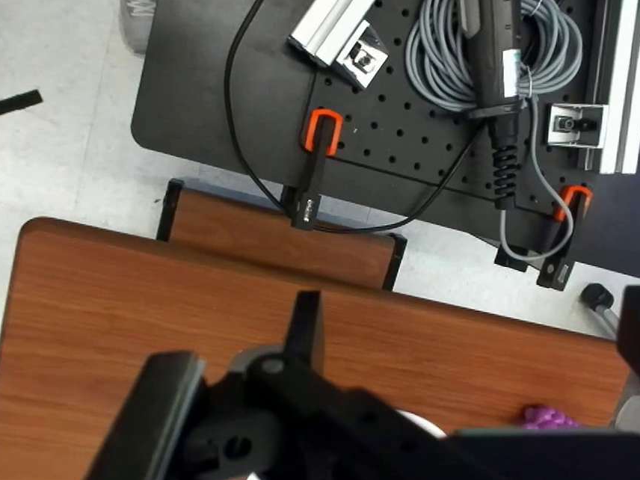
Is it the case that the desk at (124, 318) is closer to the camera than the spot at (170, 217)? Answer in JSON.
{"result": true}
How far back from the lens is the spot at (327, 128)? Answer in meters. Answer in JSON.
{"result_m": 0.504}
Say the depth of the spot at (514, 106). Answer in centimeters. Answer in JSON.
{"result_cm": 47.7}
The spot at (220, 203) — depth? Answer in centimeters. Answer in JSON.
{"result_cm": 125.8}
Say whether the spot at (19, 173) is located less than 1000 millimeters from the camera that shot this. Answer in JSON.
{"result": false}
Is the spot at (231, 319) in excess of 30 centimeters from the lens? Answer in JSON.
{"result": true}
